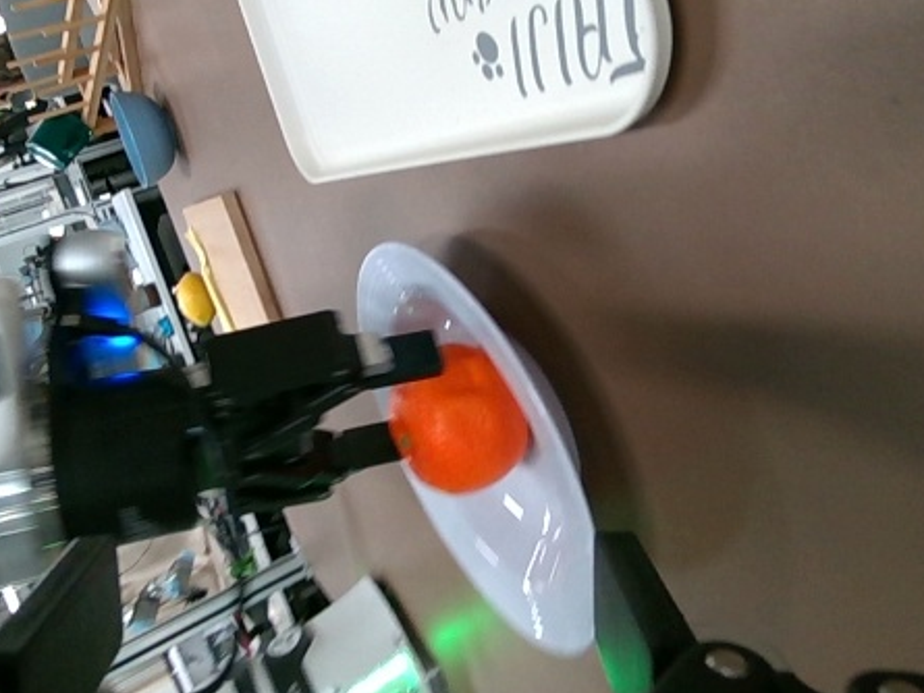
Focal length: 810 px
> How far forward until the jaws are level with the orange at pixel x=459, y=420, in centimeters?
Still 20.4cm.
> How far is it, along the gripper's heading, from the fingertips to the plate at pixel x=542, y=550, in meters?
Something like 0.230m.
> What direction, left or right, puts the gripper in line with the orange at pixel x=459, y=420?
Right, as far as I can tell.
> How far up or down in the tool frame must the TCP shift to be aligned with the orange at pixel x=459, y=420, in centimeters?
It's 4.2cm down.
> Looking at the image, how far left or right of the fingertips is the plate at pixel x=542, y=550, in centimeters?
I'd say 7.9cm right.
